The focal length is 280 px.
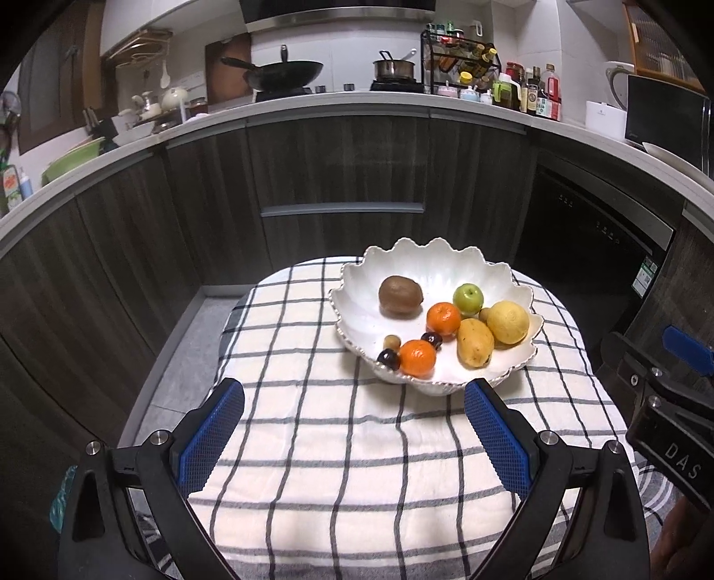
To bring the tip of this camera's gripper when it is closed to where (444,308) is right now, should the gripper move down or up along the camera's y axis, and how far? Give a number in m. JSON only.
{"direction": "up", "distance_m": 0.028}

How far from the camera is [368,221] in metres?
0.942

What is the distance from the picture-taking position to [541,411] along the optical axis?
0.872ft

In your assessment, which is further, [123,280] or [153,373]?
[153,373]

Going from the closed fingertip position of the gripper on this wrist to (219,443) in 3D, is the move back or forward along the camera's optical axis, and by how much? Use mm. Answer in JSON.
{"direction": "back", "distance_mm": 51}

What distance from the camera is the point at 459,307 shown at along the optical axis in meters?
0.373

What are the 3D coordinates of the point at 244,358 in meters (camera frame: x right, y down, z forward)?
(-0.150, 0.076, 0.352)

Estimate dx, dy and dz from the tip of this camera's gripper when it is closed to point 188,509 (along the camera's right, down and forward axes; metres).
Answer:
(-0.038, 0.013, -0.090)

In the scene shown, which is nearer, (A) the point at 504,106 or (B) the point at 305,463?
(B) the point at 305,463

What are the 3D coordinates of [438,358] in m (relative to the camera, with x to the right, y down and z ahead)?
(0.110, 0.071, 0.337)

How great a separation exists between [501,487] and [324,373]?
0.252 m

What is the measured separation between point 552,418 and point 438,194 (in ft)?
2.625

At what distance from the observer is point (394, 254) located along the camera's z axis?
0.440 metres

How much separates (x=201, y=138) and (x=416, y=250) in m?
0.843

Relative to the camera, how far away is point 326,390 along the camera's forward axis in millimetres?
315

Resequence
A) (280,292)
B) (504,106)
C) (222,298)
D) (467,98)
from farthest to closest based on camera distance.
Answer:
(222,298) > (467,98) > (504,106) > (280,292)

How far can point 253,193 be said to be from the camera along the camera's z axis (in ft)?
2.874

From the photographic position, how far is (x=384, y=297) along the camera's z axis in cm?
38.0

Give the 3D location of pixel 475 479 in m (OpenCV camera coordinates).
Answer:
(0.125, 0.180, 0.218)

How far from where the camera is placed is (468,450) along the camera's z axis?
24.6cm

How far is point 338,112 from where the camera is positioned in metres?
0.696

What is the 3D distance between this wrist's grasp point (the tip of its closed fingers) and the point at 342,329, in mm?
180

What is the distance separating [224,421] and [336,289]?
11.19 inches

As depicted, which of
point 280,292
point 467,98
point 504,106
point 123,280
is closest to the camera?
point 280,292

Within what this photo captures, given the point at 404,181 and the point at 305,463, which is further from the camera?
the point at 404,181

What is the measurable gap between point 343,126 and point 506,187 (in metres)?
0.602

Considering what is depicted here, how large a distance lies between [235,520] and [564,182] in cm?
102.1
